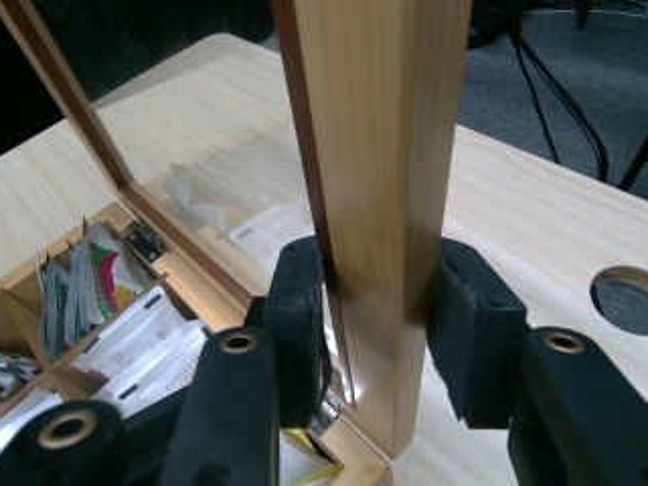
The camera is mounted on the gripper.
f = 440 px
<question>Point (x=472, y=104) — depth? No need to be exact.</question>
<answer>approximately 140cm</answer>
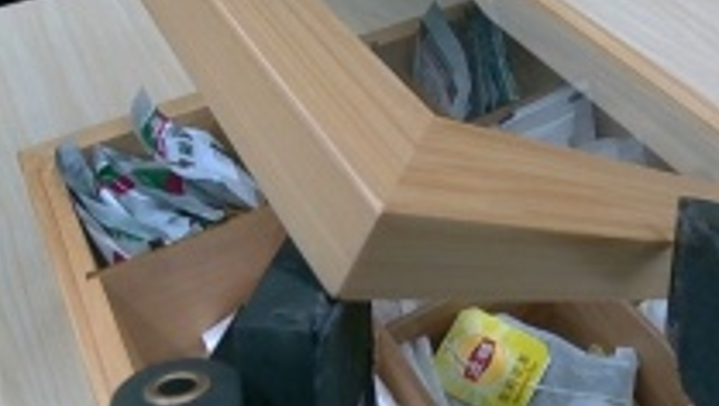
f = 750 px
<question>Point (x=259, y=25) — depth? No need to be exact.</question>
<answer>approximately 10cm</answer>
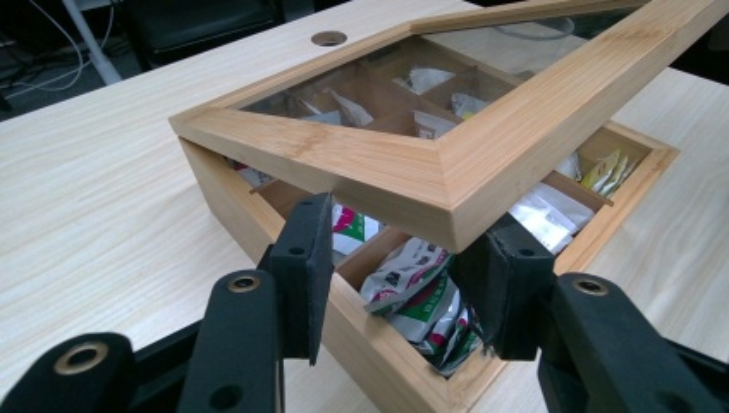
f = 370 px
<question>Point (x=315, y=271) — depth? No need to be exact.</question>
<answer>approximately 8cm</answer>
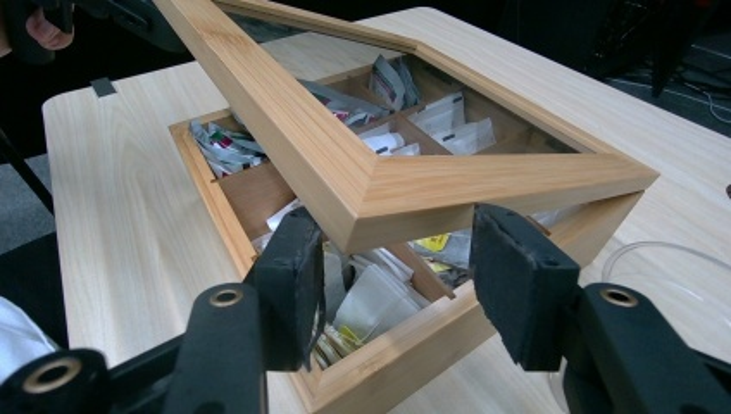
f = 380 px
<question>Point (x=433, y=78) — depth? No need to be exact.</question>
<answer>approximately 33cm</answer>
